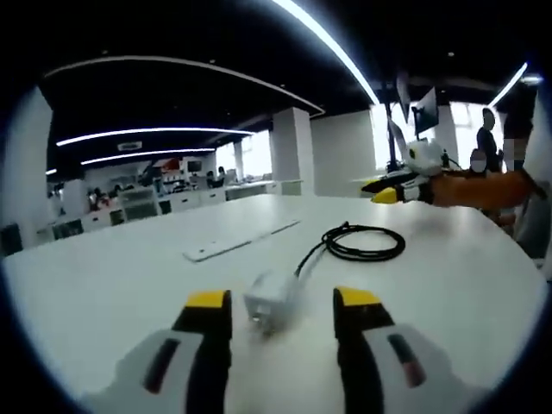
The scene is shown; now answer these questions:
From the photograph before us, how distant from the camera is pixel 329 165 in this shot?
5207 millimetres

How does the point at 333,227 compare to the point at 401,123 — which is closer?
the point at 333,227

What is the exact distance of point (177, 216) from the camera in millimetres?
692

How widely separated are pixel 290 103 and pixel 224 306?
495.9cm

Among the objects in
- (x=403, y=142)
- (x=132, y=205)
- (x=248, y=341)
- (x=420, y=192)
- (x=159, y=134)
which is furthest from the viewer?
(x=159, y=134)

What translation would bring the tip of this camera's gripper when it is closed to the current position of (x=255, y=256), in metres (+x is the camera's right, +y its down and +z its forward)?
(-0.038, 0.036, 0.179)

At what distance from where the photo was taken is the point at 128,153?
4432 mm

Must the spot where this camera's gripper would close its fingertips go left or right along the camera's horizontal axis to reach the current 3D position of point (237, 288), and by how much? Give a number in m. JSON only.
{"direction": "left", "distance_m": 0.050}

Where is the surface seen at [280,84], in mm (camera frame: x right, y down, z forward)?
(27, -2514, 3151)

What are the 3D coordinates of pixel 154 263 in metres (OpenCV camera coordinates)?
(-0.232, 0.106, 0.267)

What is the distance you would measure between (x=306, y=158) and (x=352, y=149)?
138.3 centimetres

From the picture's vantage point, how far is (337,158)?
196.59 inches

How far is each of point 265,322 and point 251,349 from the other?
0.095 ft

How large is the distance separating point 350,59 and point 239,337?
10.050 feet

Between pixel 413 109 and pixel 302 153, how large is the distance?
341.6 cm

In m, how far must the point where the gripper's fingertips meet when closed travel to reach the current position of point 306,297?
0.087

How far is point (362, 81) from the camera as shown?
2.485 meters

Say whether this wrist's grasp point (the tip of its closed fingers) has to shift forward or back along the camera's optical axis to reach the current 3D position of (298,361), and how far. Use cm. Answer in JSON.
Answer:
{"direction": "back", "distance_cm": 2.4}

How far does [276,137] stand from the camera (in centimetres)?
475.5

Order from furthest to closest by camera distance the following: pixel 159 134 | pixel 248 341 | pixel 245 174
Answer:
pixel 245 174
pixel 159 134
pixel 248 341

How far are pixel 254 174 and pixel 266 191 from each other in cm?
334.0

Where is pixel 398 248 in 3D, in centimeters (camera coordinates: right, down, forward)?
(19.5, 6.9, 24.4)

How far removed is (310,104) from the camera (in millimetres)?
4160

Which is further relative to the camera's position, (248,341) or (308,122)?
(308,122)

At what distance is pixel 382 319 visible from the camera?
0.067 m

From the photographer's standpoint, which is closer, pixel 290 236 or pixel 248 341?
pixel 248 341

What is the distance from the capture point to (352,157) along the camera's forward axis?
4697 mm
